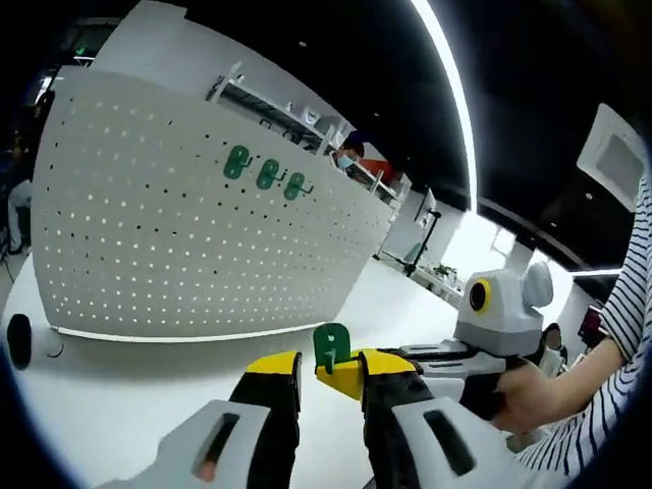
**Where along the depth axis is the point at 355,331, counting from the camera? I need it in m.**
About 0.63 m.

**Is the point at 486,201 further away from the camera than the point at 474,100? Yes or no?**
Yes.

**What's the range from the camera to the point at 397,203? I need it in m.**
About 4.72 m.

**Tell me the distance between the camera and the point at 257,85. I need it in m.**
About 2.07 m.

